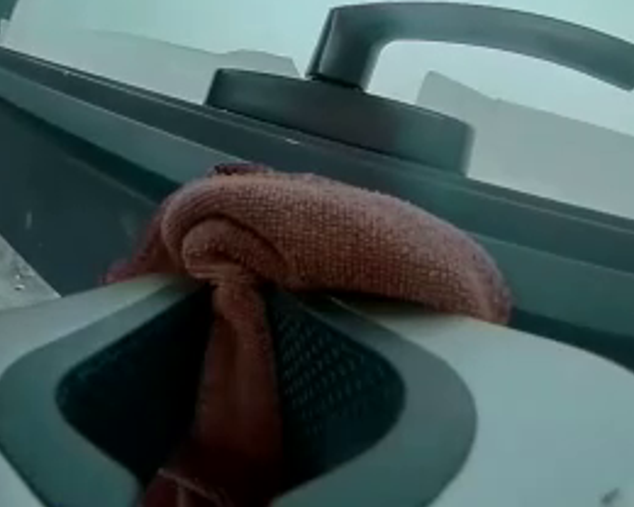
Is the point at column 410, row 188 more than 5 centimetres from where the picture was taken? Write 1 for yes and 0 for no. 1
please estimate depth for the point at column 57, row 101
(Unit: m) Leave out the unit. 0.132
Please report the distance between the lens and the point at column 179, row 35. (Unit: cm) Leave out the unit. 19.2
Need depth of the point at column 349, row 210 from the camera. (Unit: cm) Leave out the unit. 9.1
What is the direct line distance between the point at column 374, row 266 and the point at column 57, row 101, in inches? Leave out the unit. 6.0
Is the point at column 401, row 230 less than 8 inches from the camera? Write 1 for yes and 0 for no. 1
